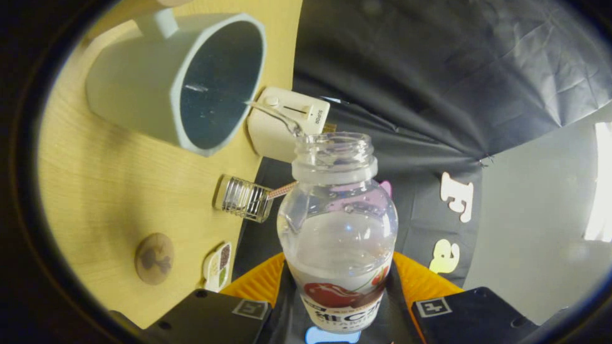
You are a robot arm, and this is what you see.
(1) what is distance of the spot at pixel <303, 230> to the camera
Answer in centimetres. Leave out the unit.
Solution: 9.3
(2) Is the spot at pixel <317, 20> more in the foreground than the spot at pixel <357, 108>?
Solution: Yes.
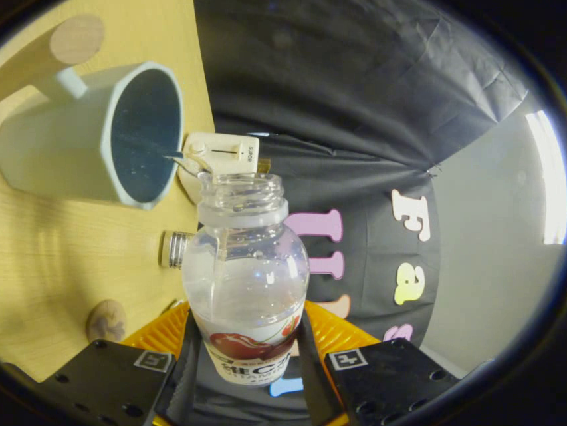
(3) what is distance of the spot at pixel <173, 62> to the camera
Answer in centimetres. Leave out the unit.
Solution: 33.6
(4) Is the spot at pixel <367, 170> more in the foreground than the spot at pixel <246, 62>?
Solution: No.
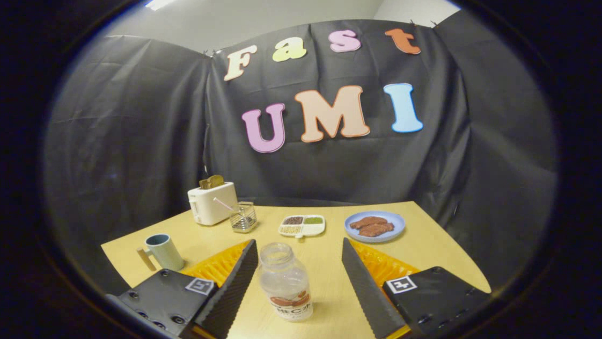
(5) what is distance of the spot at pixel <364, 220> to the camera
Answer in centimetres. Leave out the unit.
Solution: 52.5
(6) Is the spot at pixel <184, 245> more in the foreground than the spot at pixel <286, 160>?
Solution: Yes.
